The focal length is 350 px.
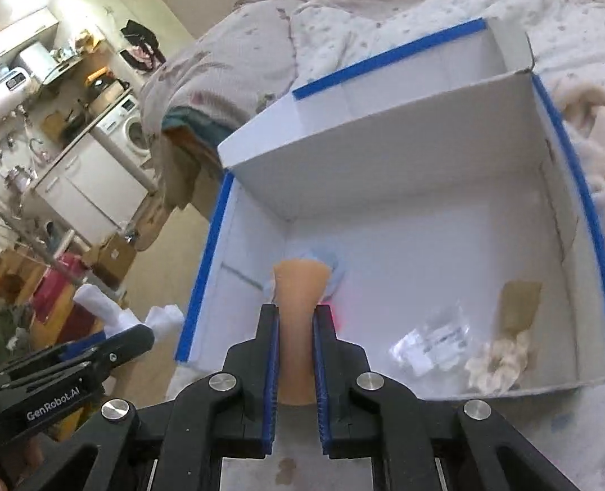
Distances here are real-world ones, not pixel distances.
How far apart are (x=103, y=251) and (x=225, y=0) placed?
1712mm

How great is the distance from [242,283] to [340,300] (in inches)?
4.34

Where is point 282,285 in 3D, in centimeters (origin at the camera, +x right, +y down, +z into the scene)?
(-0.8, 1.5, 13.2)

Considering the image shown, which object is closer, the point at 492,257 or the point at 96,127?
the point at 492,257

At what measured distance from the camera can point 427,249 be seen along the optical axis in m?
0.337

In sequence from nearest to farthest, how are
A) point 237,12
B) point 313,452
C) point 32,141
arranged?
point 313,452, point 237,12, point 32,141

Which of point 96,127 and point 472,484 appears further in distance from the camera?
point 96,127

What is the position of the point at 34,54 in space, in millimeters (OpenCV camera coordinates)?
(-2491, -1736, 2107)

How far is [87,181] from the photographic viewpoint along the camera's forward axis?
234.4 cm

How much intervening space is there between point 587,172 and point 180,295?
1.608 m

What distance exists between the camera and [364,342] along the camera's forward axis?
328 mm

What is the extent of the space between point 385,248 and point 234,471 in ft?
0.965

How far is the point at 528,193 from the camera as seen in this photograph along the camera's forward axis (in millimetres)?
290

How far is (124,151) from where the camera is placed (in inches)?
104.32

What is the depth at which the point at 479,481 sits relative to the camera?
0.047 meters

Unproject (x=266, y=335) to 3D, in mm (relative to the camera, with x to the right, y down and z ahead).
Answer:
(-11, 27, 102)

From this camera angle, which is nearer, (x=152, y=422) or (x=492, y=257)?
(x=152, y=422)

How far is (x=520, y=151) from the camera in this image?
283 mm

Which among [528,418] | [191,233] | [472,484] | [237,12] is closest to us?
[472,484]

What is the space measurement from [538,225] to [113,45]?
3.588 m

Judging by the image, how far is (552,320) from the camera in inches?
9.08

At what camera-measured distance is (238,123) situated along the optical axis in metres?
0.689

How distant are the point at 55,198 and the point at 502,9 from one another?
2779 millimetres
